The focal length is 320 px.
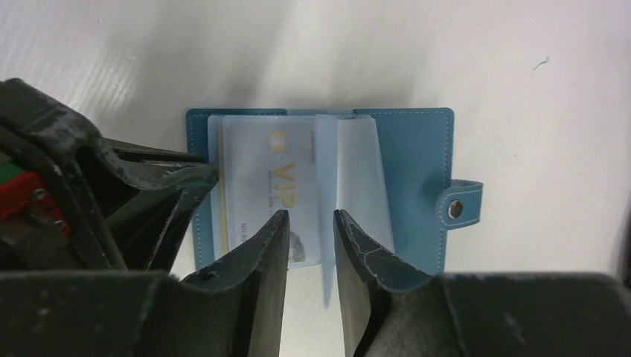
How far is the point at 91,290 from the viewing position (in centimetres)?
3.3

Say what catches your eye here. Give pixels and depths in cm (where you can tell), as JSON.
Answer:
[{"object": "upright clear sleeve leaf", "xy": [327, 253]}, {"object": "card holder", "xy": [417, 163], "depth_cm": 17.4}, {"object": "pale credit card", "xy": [275, 178], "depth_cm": 18.3}]

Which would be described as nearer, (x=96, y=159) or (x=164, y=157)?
(x=96, y=159)

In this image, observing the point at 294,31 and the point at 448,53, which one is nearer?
the point at 294,31

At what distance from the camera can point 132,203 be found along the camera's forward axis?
0.361 ft

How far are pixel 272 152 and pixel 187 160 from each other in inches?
1.77

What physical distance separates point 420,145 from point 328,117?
5.2 centimetres

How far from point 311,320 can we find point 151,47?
0.199m

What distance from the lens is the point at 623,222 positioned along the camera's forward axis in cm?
30.3

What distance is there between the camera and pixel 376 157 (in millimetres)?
172

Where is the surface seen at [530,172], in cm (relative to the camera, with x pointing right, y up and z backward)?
(17.7, 0.6, -26.1)

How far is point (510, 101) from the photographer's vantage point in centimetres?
24.4

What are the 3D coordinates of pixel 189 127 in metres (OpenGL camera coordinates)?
(-0.070, 0.029, -0.180)

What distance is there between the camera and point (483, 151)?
24.4 cm

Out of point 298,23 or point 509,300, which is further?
point 298,23

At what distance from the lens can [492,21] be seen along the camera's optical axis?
22.8 centimetres

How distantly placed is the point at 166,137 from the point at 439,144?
15.0cm

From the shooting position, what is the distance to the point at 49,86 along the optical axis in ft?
0.531
